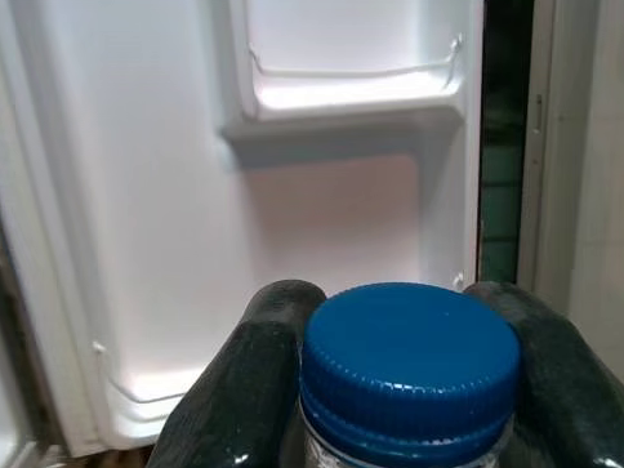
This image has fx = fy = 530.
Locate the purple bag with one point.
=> No purple bag visible.
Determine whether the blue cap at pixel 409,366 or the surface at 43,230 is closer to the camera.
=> blue cap at pixel 409,366
